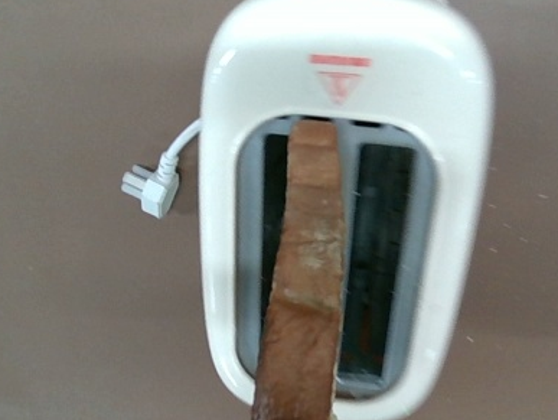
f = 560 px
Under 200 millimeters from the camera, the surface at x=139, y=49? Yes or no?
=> No
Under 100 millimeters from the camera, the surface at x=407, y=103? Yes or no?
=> No
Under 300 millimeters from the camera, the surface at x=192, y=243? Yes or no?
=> No
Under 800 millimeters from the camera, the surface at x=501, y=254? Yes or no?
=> Yes
